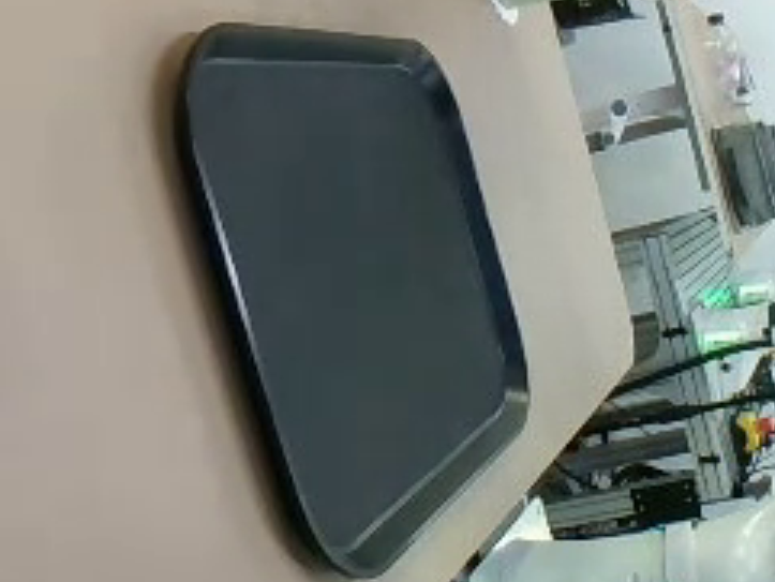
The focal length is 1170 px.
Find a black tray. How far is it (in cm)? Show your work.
Pixel: (323, 152)
Endpoints: (290, 30), (426, 523)
Size in pixels = sqrt((426 - 290)^2 + (523 - 30)^2) = 511 px
Physical size: about 26.7 cm
Depth = focal length * physical size / size in pixels = 1170 * 26.7 / 511 = 61.1 cm
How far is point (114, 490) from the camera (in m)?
0.383
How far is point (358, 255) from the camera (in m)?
0.617
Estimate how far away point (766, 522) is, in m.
0.995
